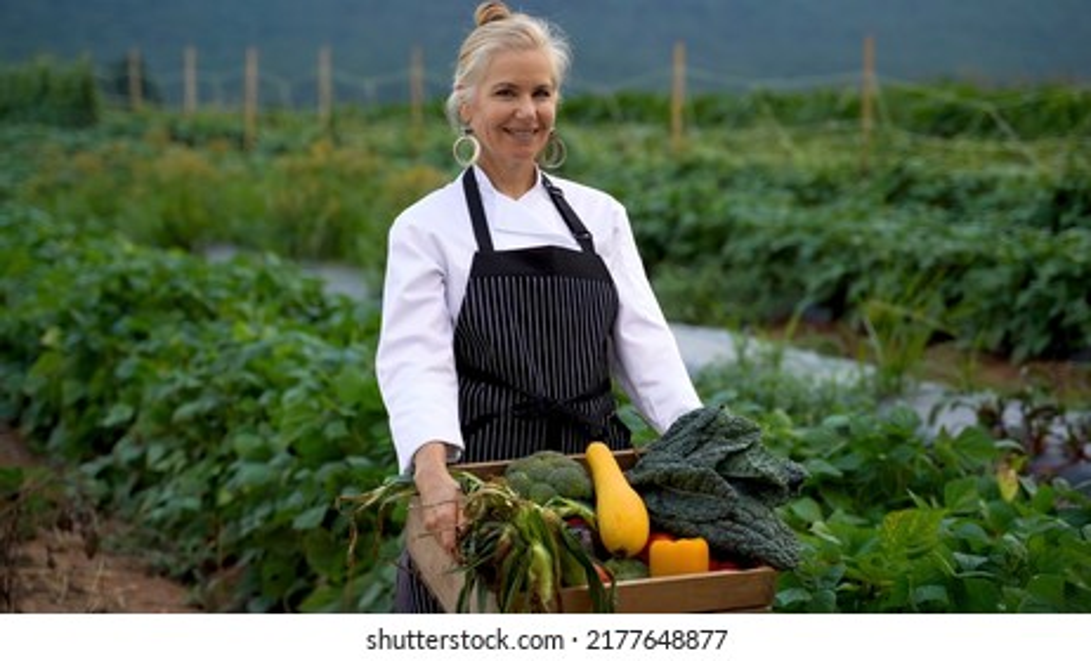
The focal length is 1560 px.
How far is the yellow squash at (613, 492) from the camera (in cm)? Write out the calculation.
Edge pixels: (605, 444), (625, 556)
True size ≈ 14.1 cm
Size in the image = √((625 - 605)² + (556 - 444)²) = 114 px
Distance = focal length · true size / size in the image = 1560 · 14.1 / 114 = 192.9 cm
